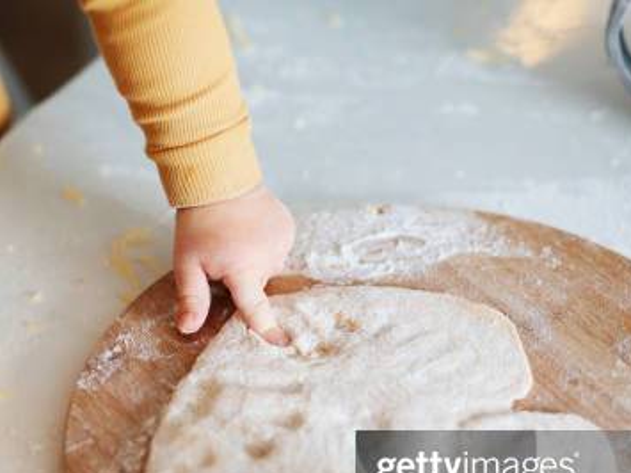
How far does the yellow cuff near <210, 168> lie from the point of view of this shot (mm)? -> 767
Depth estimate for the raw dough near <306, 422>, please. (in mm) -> 686
